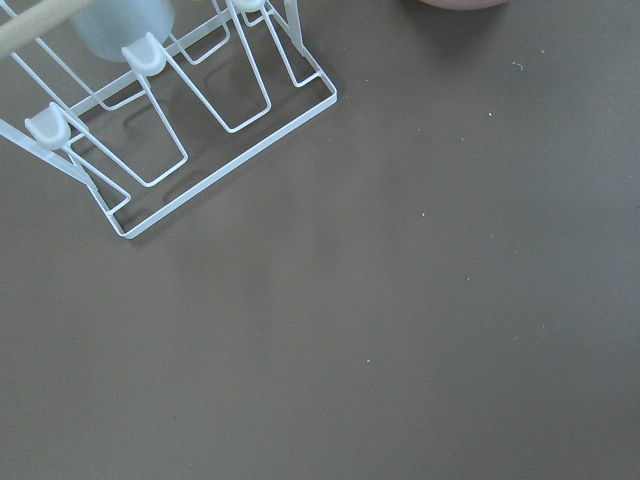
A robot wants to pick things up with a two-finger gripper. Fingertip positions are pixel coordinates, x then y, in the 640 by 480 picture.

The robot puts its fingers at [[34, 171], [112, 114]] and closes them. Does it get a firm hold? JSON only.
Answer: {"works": true}

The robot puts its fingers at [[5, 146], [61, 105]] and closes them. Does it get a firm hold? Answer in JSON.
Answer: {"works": false, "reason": "slips"}

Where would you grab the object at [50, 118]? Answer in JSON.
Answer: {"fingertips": [[46, 164], [103, 123]]}

